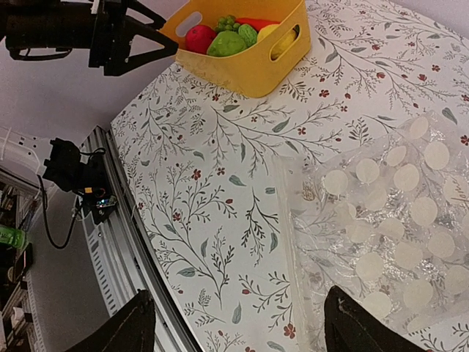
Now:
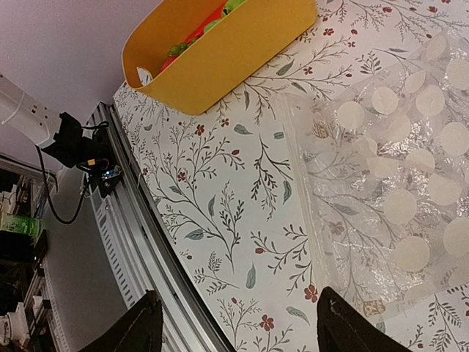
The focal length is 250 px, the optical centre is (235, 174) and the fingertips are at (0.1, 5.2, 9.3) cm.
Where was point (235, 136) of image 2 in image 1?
[230, 186]
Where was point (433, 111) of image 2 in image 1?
[408, 187]
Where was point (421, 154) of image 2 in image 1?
[392, 223]
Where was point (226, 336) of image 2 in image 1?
out of view
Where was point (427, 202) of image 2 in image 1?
[392, 264]
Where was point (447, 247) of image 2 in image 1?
[406, 302]
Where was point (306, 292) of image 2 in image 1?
[285, 329]
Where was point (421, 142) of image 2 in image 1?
[394, 212]
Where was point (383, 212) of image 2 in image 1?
[356, 268]
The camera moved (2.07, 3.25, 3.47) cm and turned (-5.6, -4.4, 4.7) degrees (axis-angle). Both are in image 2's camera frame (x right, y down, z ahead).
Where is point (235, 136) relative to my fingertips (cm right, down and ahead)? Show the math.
In image 1: (230, 186)
Lens distortion: small
Without the rotation = (230, 186) rotated by (5.6, 4.4, -4.7) degrees = (249, 161)
Parallax in y = 161 - 136 = 25 px
Pixels from centre = 161 - 174 = -13 px
Depth = (focal length × move down - pixels from centre × move ahead) / parallax = (250 × 3.25 - (-13) × 3.47) / 25 = (812.5 - (-45.11)) / 25 = 857.61 / 25 = 34.3 cm
Right of the camera = (x - centre x) × depth / focal length = (235 - 235) × 34.3 / 250 = 0.0 cm
Down from the camera = (y - centre y) × depth / focal length = (136 - 174) × 34.3 / 250 = -5.2 cm
From the fingertips = (right, down, depth) - fingertips = (0.0, -5.2, 34.3) - (0.1, 5.2, 9.3) = (-0.1, -10.4, 25.0) cm
Is that point where the fingertips would close? no
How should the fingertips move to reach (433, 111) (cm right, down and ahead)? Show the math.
In image 1: (408, 187)
Lens distortion: too large to triangulate
Depth ≈ 16.7 cm
Right of the camera ≈ 17.4 cm
Down from the camera ≈ -5.5 cm
From the fingertips = (right, down, depth) - fingertips = (17.4, -5.5, 16.7) - (0.1, 5.2, 9.3) = (17.3, -10.7, 7.4) cm
Is that point where the fingertips would close? no
